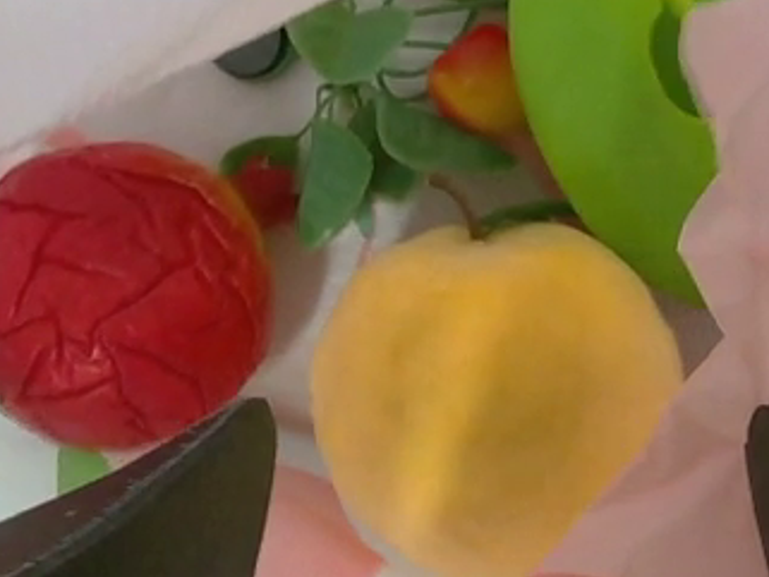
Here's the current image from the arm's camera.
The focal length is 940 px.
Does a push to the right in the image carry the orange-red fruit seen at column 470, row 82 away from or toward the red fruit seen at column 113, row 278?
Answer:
away from
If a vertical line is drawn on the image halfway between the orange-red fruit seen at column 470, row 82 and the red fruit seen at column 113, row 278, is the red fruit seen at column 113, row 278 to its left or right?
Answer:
left
